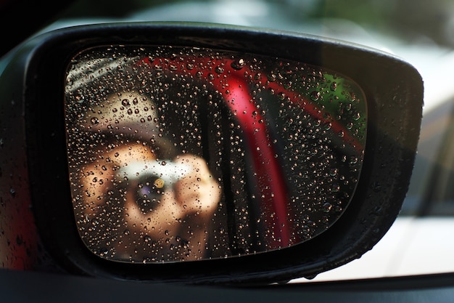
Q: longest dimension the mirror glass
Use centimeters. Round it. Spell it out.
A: seventeen centimetres
